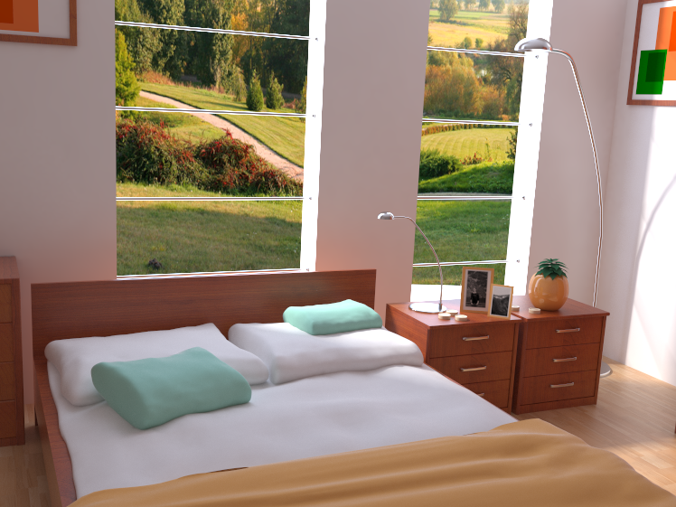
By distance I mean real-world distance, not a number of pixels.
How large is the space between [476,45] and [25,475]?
4.33m

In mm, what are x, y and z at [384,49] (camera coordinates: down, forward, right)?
(-919, 3625, 209)

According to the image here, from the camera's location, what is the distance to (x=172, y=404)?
7.72 feet

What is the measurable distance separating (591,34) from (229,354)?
8.31ft

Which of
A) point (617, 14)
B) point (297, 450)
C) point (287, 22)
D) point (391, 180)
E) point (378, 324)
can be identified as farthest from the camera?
point (287, 22)

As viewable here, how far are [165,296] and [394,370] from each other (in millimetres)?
958

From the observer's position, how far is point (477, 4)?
572 centimetres

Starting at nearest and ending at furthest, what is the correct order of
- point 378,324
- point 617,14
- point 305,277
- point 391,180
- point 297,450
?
point 297,450
point 378,324
point 305,277
point 391,180
point 617,14

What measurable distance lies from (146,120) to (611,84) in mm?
2906

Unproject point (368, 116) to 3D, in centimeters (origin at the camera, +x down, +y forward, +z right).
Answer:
(-62, 365, 14)

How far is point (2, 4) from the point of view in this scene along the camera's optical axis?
2.97 metres

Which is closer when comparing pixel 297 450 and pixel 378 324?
pixel 297 450

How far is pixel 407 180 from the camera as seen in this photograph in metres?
3.79

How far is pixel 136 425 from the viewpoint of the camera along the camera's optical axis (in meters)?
2.32

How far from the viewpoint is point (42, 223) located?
10.4ft

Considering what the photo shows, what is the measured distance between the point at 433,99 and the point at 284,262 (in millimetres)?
1595

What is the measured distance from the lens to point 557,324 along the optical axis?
3423 mm

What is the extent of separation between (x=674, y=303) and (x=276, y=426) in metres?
2.37

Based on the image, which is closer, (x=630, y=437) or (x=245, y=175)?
(x=630, y=437)

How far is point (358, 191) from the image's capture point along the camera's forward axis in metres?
3.70

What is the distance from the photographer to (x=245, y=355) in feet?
9.26

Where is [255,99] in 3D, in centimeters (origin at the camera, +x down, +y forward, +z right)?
(-106, 554, -57)

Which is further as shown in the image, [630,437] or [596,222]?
[596,222]
